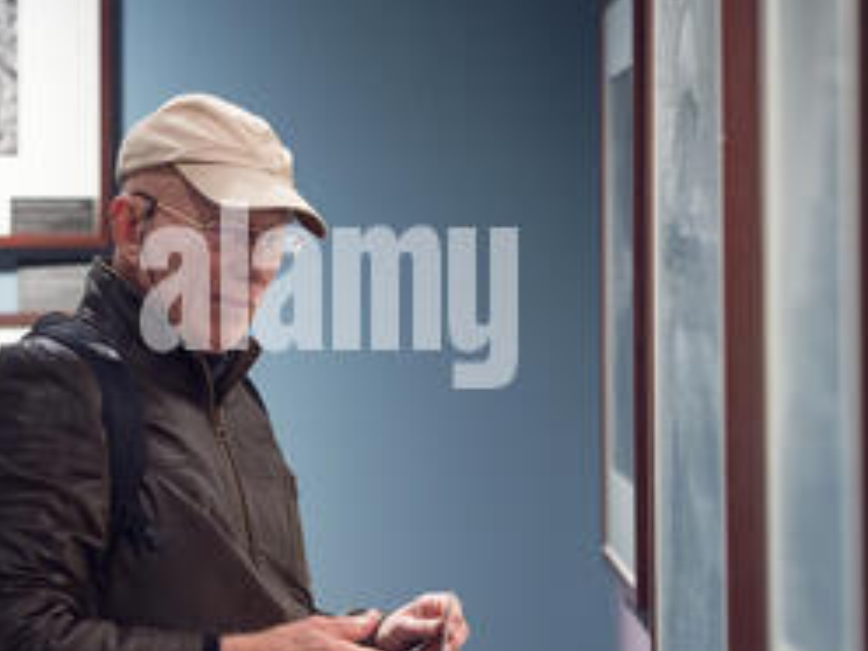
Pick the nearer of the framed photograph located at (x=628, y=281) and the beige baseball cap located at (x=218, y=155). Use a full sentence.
Comparing the framed photograph located at (x=628, y=281) with the beige baseball cap located at (x=218, y=155), the nearer to the camera is the beige baseball cap.
